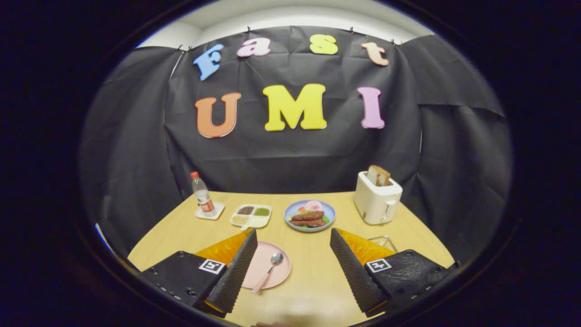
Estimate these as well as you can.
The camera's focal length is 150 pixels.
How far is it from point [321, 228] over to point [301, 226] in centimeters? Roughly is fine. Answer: 7 cm
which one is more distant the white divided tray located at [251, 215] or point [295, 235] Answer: the white divided tray located at [251, 215]
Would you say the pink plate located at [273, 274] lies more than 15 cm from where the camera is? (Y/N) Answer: Y
